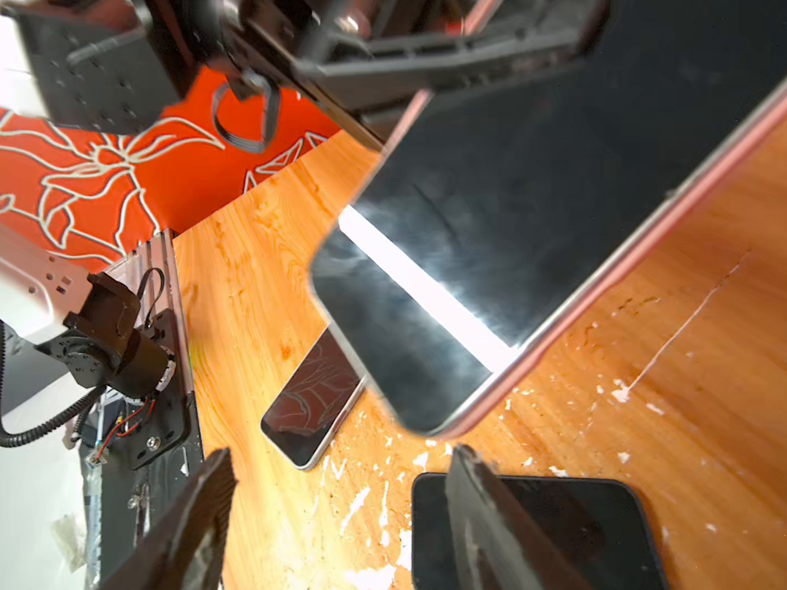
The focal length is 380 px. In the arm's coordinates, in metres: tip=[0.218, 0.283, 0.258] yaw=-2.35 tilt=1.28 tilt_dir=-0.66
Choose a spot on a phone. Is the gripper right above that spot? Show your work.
Phone: pixel (543, 158)
Spot straight below the gripper: (469, 586)
Error right in the picture ≈ 0.069 m
Error up in the picture ≈ 0.054 m
Picture right, in the arm's axes = (cos(yaw), sin(yaw)) = (cos(-2.35), sin(-2.35)) = (-0.703, -0.711)
Picture up, in the arm's axes = (-sin(yaw), cos(yaw)) = (0.711, -0.703)
Move = error right · picture right + error up · picture up = 0.069 · (-0.703, -0.711) + 0.054 · (0.711, -0.703) = (-0.010, -0.087) m
New position = tip + move = (0.218, 0.283) + (-0.010, -0.087) = (0.208, 0.196) m
Distance to move = √((-0.010)² + (-0.087)²) = 0.088 m
Lined up (within 0.02 m)? 0.088 ≥ 0.02, so no
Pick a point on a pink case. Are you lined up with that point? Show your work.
Pink case: pixel (677, 211)
Spot straight below the gripper: (469, 586)
Error right in the picture ≈ 0.087 m
Error up in the picture ≈ 0.031 m
Picture right, in the arm's axes = (cos(yaw), sin(yaw)) = (cos(-2.35), sin(-2.35)) = (-0.703, -0.711)
Picture up, in the arm's axes = (-sin(yaw), cos(yaw)) = (0.711, -0.703)
Move = error right · picture right + error up · picture up = 0.087 · (-0.703, -0.711) + 0.031 · (0.711, -0.703) = (-0.039, -0.084) m
New position = tip + move = (0.218, 0.283) + (-0.039, -0.084) = (0.179, 0.199) m
Distance to move = √((-0.039)² + (-0.084)²) = 0.093 m
Lined up (within 0.02 m)? 0.093 ≥ 0.02, so no
